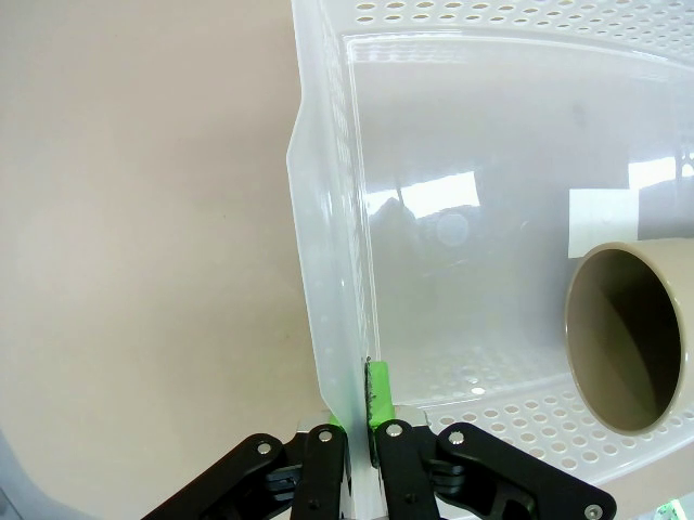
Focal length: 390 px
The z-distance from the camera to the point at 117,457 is 280 mm.
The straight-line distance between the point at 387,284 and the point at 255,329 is 83 mm.
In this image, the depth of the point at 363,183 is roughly 190 mm.
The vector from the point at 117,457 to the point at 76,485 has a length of 122 mm.
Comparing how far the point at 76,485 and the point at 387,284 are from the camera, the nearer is the point at 387,284.
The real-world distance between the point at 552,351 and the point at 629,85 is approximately 158 mm.
